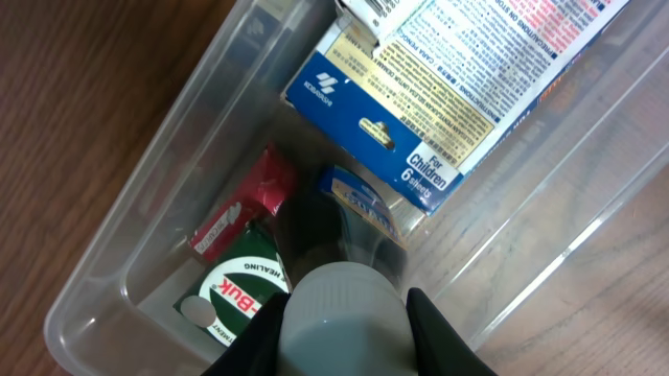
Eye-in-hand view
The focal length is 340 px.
Comparing how far point column 252, row 311 and point column 603, row 201 are from the camera, the farther is point column 603, row 201.
The range from the camera to point column 134, row 234 is 0.133 metres.
Comparing point column 205, row 213 and point column 110, row 262, the more distant object is point column 205, row 213.
Between point column 25, row 168 and point column 363, row 26, the one closer to the camera is point column 363, row 26.
A straight line from point column 110, row 262 to point column 252, row 311 would be 0.065 metres long.
